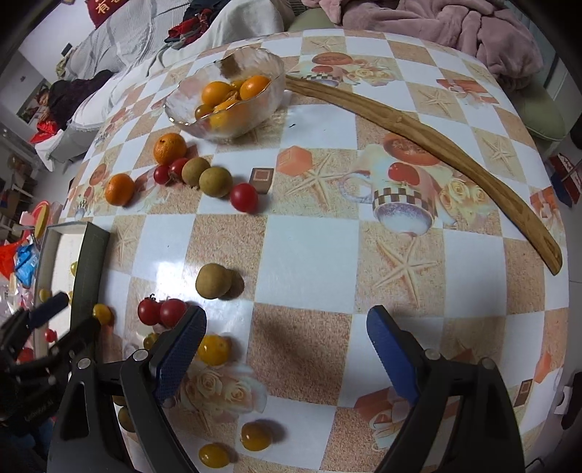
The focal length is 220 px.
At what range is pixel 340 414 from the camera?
11.6 centimetres

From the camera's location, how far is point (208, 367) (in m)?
0.143

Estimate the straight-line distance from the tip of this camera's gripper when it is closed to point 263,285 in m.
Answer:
0.030

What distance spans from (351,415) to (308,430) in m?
0.032

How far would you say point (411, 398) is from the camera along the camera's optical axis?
0.187 feet

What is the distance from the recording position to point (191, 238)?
17.5cm

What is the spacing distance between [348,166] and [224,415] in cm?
21.6

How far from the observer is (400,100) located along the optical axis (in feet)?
0.571

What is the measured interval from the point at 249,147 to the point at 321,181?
78 mm

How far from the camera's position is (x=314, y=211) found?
159mm

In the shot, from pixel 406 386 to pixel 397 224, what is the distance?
11.1cm

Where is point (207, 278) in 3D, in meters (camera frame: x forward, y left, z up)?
(0.139, 0.051, -0.019)

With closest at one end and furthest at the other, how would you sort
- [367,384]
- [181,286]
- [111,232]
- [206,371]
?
[367,384] < [206,371] < [181,286] < [111,232]

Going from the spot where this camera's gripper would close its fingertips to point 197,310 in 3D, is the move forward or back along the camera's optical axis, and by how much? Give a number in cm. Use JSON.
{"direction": "back", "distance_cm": 2.4}

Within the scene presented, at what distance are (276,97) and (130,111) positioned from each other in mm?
349

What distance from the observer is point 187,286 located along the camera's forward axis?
0.538ft

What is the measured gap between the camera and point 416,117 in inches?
6.51

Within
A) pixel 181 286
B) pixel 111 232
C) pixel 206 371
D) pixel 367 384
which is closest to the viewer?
pixel 367 384

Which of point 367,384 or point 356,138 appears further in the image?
point 356,138

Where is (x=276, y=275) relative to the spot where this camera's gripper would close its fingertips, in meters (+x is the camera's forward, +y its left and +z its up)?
(0.023, 0.007, 0.018)

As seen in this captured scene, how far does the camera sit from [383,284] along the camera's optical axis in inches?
5.32

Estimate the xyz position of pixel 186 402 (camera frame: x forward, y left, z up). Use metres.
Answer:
(0.137, 0.080, -0.125)

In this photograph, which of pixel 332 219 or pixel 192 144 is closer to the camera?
pixel 332 219

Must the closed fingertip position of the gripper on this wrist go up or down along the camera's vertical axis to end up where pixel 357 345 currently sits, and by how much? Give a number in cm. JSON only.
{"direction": "down", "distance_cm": 2.5}

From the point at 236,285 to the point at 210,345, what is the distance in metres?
0.046

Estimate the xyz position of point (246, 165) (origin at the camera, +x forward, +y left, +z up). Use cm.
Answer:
(18.4, 3.4, 7.2)

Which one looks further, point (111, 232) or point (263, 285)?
point (111, 232)
